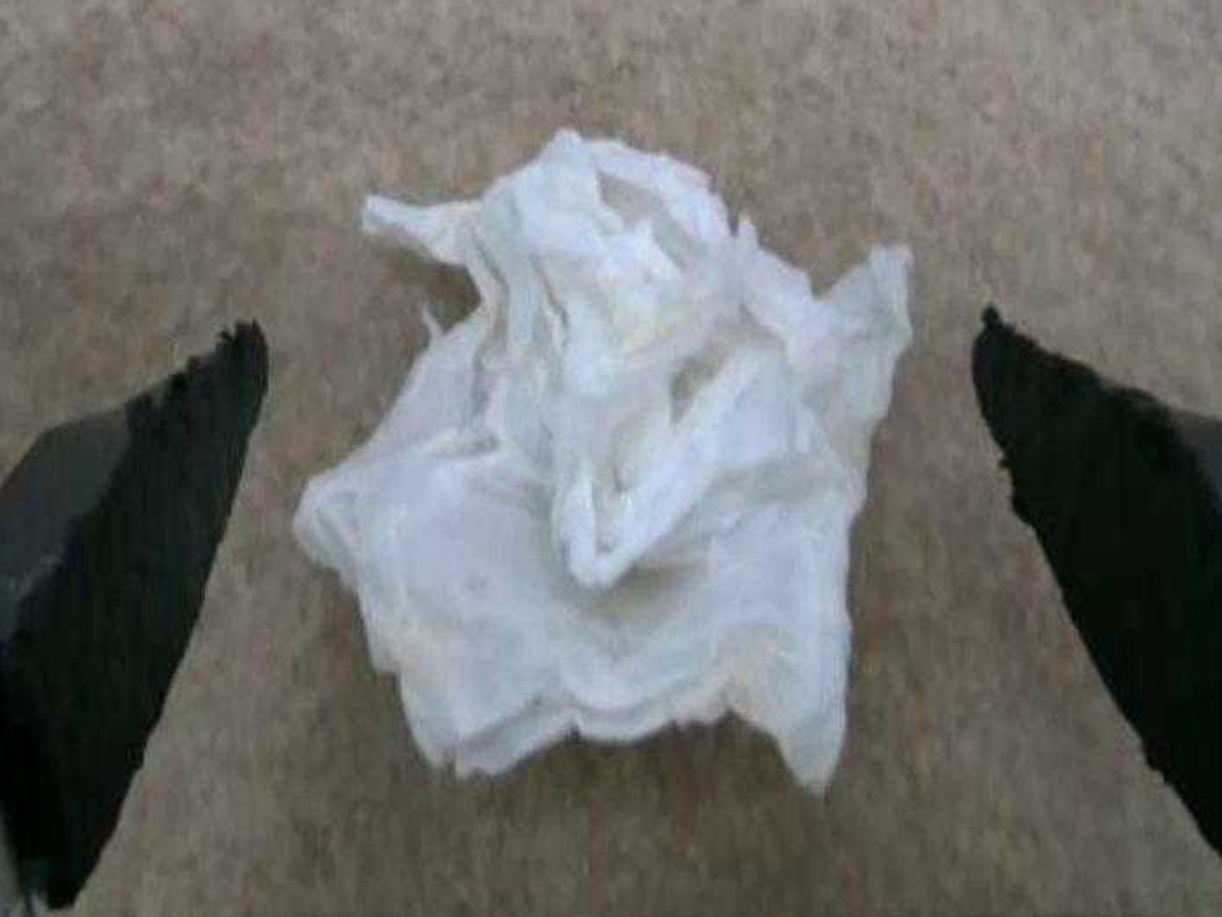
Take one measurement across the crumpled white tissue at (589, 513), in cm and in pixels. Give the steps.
Physical size ≈ 9.1 cm
Edge pixels: (550, 745), (650, 153)
Size in pixels = √((650 − 550)² + (745 − 153)²) = 600 px
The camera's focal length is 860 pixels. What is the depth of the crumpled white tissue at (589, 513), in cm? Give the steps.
Distance = focal length × physical size / size in pixels = 860 × 9.1 / 600 = 13.0 cm
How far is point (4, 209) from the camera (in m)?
0.220
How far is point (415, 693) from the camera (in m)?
0.115
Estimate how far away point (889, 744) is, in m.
0.134
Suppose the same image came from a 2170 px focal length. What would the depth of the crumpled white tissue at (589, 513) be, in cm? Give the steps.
Distance = focal length × physical size / size in pixels = 2170 × 9.1 / 600 = 32.9 cm
